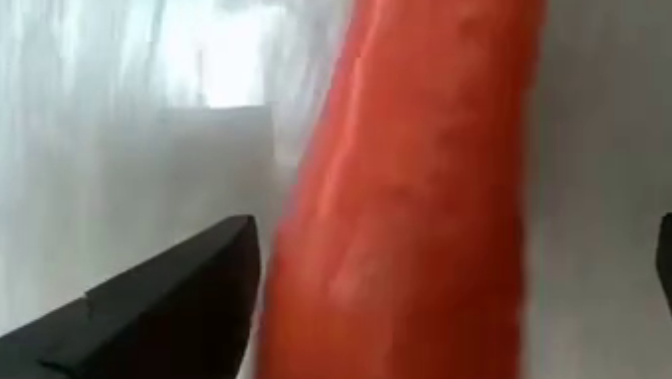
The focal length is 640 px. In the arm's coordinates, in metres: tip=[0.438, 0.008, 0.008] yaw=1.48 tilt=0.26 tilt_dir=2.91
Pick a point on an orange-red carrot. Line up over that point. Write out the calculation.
Orange-red carrot: at (423, 110)
Spot straight below the gripper: (457, 247)
Error right in the picture ≈ -0.006 m
Error up in the picture ≈ 0.024 m
Picture right, in the arm's axes = (cos(yaw), sin(yaw)) = (cos(1.48), sin(1.48)) = (0.091, 0.996)
Picture up, in the arm's axes = (-sin(yaw), cos(yaw)) = (-0.996, 0.091)
Move = error right * picture right + error up * picture up = -0.006 * (0.091, 0.996) + 0.024 * (-0.996, 0.091) = (-0.024, -0.004) m
New position = tip + move = (0.438, 0.008) + (-0.024, -0.004) = (0.414, 0.004) m
Length of the move = sqrt((-0.024)^2 + (-0.004)^2) = 0.024 m
Lined up already (within 0.02 m)? 0.024 >= 0.02, so no
